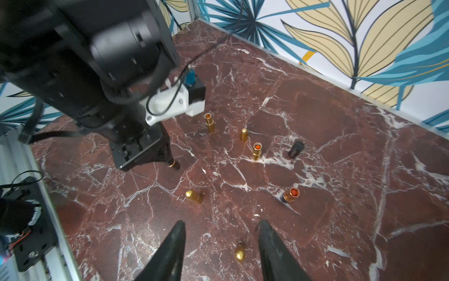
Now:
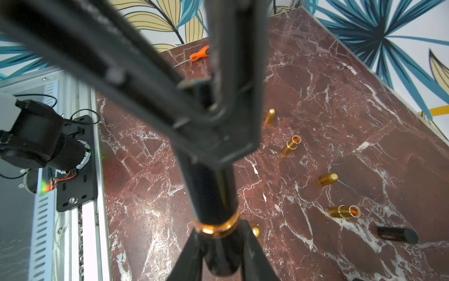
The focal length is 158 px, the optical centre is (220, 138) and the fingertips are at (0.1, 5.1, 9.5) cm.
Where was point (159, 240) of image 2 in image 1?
[126, 246]
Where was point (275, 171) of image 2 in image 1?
[207, 147]
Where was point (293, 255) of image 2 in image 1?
[235, 201]
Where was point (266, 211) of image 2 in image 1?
[207, 180]
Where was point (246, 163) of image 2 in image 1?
[183, 152]
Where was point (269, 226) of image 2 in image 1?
[212, 190]
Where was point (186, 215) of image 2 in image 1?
[144, 215]
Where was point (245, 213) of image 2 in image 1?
[191, 189]
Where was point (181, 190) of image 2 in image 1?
[135, 197]
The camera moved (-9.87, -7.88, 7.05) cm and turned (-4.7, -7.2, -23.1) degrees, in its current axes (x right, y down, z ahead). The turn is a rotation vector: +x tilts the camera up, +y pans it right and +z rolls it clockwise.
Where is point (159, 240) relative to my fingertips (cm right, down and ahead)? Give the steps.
Match in image 1: (126, 246)
Lens distortion: small
With the camera's turn undone = (126, 246) rotated by (4.7, 7.2, 23.1) degrees = (126, 185)
Disparity in y = 185 - 240 = -55 px
Pixels from centre = 185 - 138 = 47 px
Depth = (focal length * move down - pixels from centre * move ahead) / disparity = (158 * (-7.88) - 47 * 7.05) / (-55) = (-1245.04 - 331.35) / (-55) = -1576.39 / (-55) = 28.7 cm
Right of the camera ~ -11.0 cm
Down from the camera ~ 17.3 cm
From the fingertips = (right, down, depth) - fingertips = (-11.0, 17.3, 28.7) - (0.1, 5.1, 9.5) = (-11.1, 12.2, 19.2) cm
Between the fingers? no
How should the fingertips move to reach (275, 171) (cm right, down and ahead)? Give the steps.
Match in image 1: (207, 147)
Lens distortion: small
With the camera's turn undone = (207, 147) rotated by (4.7, 7.2, 23.1) degrees = (226, 132)
Disparity in x = 226 - 275 = -49 px
Pixels from centre = 226 - 220 = 6 px
Depth = (focal length * move right - pixels from centre * move ahead) / disparity = (158 * (-9.87) - 6 * 7.05) / (-49) = (-1559.46 - 42.3) / (-49) = -1601.76 / (-49) = 32.7 cm
Right of the camera ~ 11.4 cm
Down from the camera ~ 6.3 cm
From the fingertips = (right, down, depth) - fingertips = (11.4, 6.3, 32.7) - (0.1, 5.1, 9.5) = (11.3, 1.2, 23.2) cm
Between the fingers? no
